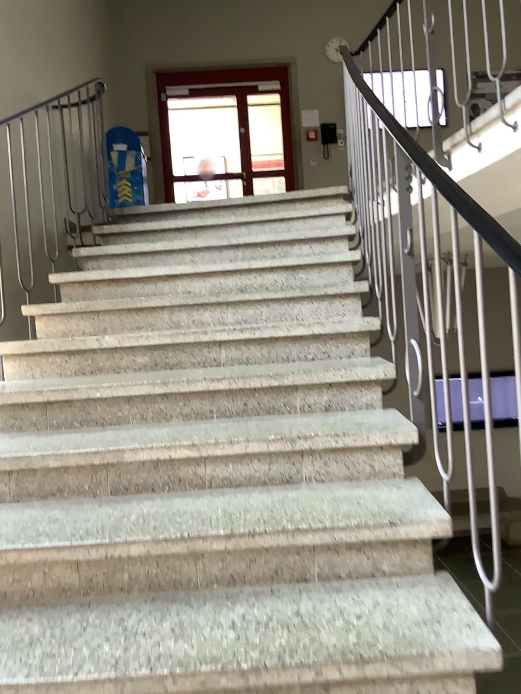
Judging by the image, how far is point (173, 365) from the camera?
7.51 ft

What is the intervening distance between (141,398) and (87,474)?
39 centimetres

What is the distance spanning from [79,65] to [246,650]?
498cm

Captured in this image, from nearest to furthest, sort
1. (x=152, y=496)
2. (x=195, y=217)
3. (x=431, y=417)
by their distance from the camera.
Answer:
(x=431, y=417), (x=152, y=496), (x=195, y=217)

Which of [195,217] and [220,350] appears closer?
[220,350]

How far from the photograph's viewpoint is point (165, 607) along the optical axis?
4.62ft

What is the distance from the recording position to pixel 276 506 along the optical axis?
1595mm

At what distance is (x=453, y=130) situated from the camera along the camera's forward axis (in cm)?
272

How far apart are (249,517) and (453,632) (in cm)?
57

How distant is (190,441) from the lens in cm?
182

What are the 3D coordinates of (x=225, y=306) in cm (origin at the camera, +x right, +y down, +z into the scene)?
(-16, -15, 267)

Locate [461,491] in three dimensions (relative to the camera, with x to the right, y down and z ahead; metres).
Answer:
(0.51, 0.38, 1.45)

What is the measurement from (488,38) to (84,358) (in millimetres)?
2142

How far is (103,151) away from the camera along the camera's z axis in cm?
404

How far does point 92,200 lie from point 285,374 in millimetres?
2477

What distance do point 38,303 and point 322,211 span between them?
5.61 ft

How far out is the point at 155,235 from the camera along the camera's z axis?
11.6 feet

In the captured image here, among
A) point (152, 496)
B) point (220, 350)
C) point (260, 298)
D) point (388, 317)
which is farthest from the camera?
point (260, 298)

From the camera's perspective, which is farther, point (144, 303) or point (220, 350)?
point (144, 303)

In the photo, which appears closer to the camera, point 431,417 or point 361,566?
point 361,566

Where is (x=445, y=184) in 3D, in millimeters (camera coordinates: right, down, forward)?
(347, -290, 1080)

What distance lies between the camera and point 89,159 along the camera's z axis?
159 inches

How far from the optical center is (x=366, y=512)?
152 centimetres
